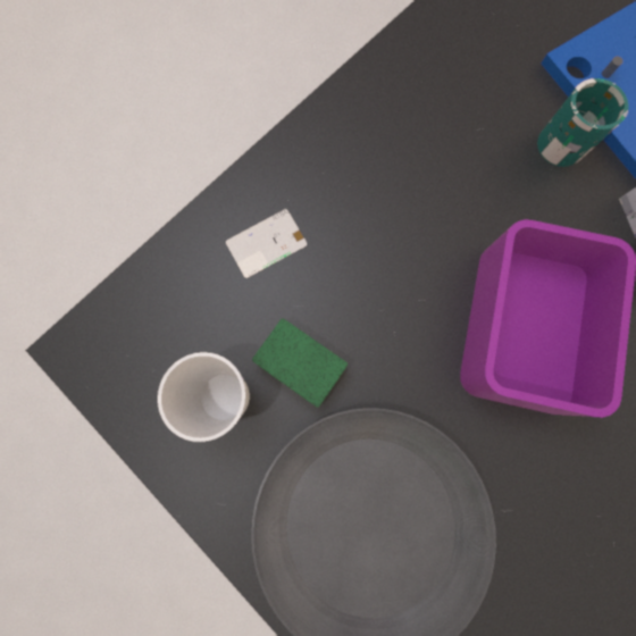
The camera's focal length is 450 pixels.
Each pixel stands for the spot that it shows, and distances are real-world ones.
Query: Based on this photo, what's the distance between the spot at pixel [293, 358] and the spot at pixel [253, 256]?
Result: 141 millimeters
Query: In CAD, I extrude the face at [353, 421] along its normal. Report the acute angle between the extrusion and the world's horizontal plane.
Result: 51°
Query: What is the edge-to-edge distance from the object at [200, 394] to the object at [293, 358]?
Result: 20 millimeters
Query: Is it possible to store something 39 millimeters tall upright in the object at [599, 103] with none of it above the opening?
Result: yes
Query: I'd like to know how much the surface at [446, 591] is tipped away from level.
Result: 35°
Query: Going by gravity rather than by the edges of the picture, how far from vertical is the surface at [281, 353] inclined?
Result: 90°
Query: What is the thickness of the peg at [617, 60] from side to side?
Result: 12 millimeters
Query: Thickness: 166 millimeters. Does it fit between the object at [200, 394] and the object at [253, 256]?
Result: no
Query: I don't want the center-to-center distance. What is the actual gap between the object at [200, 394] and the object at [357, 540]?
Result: 56 millimeters
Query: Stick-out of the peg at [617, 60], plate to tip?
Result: 23 millimeters
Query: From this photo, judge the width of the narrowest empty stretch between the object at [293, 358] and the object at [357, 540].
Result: 13 millimeters
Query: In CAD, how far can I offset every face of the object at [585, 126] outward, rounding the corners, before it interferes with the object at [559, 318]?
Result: 120 millimeters
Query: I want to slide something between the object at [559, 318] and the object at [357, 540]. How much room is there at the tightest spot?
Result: 58 millimeters
